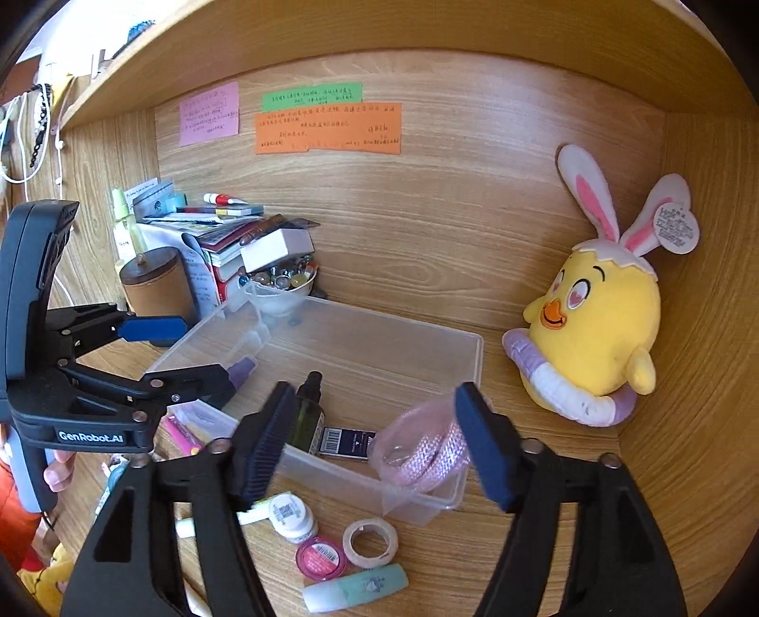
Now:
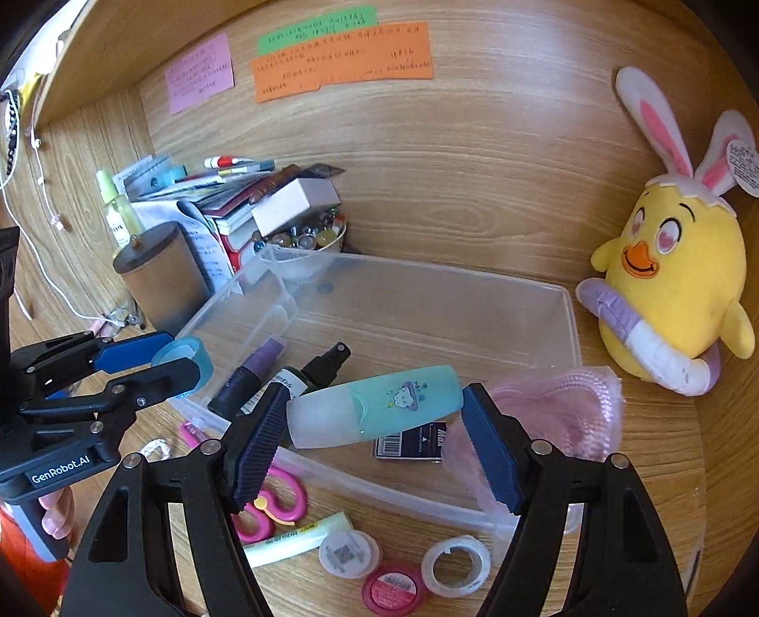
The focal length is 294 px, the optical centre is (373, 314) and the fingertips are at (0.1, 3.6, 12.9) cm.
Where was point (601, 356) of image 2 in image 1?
[516, 392]
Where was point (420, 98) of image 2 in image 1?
[388, 169]
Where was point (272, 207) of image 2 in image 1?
[258, 250]
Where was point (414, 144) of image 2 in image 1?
[379, 208]
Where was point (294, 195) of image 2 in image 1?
[277, 242]
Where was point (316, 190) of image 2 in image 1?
[295, 240]
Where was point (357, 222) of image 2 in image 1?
[326, 269]
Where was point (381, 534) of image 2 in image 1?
[316, 512]
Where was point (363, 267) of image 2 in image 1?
[326, 309]
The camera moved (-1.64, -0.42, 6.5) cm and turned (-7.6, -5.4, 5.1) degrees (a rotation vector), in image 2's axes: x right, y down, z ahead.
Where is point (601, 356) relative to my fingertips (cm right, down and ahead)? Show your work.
Match in image 1: (516, 392)
Lens distortion: too large to triangulate
Depth ~ 21.4 cm
Right of the camera ~ 21.6 cm
Down from the camera ~ 4.0 cm
From the fingertips = (right, down, depth) - fingertips = (21.6, 4.0, 21.4) - (0.1, 3.6, 12.9) = (21.5, 0.4, 8.5) cm
Between the fingers? no
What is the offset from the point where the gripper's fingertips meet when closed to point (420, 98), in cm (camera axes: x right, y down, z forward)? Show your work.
Match in image 1: (388, 169)
Lens distortion: too large to triangulate
Depth ~ 22.5 cm
Right of the camera ~ 4.5 cm
Down from the camera ~ -21.0 cm
From the fingertips = (right, down, depth) - fingertips = (4.5, -21.0, 22.5) - (0.1, 3.6, 12.9) = (4.4, -24.6, 9.6) cm
Between the fingers? no
